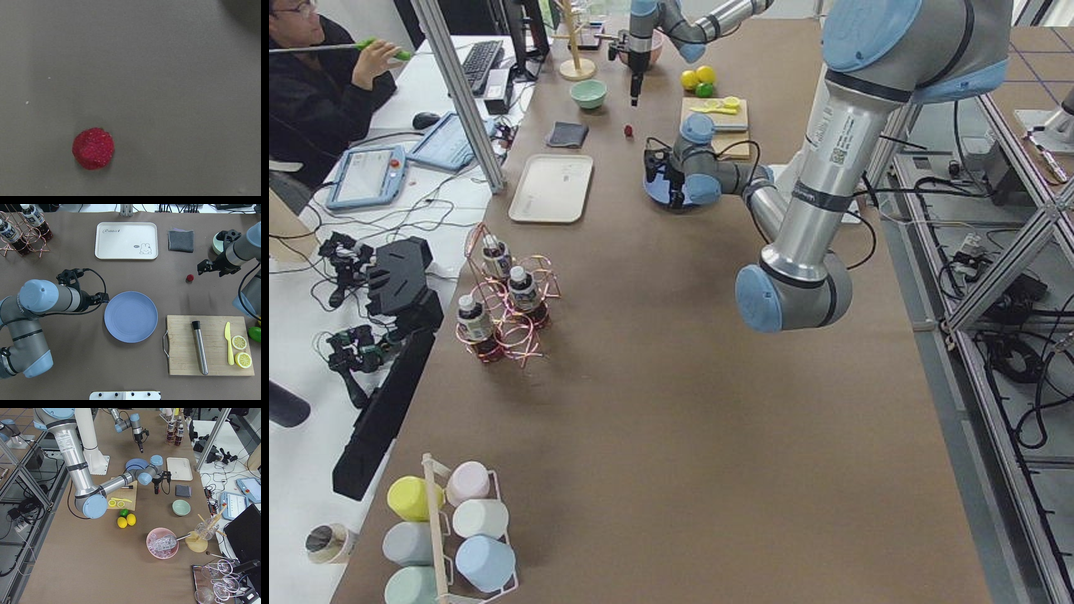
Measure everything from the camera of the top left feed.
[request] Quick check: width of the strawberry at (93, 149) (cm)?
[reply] 3.1
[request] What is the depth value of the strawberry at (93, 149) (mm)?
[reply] 213
